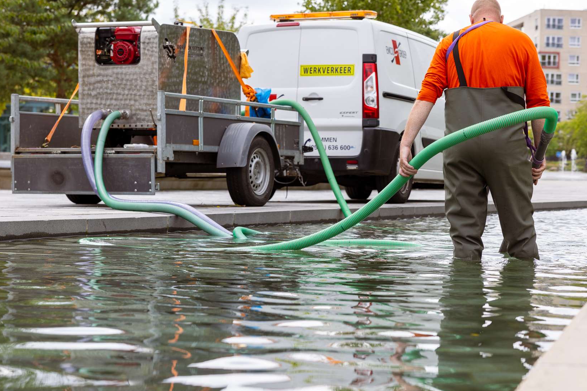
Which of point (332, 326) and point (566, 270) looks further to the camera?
point (566, 270)

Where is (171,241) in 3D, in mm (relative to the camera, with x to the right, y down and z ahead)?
(-1009, 383, 7938)

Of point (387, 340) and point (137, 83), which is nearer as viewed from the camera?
point (387, 340)

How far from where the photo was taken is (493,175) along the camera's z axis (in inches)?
238

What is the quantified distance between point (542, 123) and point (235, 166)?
526cm

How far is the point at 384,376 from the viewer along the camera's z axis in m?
2.97

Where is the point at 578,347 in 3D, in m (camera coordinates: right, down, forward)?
(0.82, 0.44, 2.79)

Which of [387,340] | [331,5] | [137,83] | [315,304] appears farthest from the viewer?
[331,5]

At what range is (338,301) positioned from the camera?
4590 mm

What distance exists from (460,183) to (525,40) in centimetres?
100

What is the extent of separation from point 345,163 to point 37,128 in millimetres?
3974

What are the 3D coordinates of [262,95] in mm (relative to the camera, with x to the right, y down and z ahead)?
(-398, -1285, 12286)

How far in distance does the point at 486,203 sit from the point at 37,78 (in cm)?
2811

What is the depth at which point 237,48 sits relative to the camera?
12206 millimetres

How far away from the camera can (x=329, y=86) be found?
42.0ft

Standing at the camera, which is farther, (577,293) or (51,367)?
(577,293)

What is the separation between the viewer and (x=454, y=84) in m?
6.11

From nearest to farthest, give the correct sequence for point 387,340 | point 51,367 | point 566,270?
point 51,367 → point 387,340 → point 566,270

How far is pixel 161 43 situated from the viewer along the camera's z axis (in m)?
11.0

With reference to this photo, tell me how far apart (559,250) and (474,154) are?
1.73 m

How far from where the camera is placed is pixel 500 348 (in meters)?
3.45

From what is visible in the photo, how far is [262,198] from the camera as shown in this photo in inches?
464

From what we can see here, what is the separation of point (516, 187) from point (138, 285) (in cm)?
246
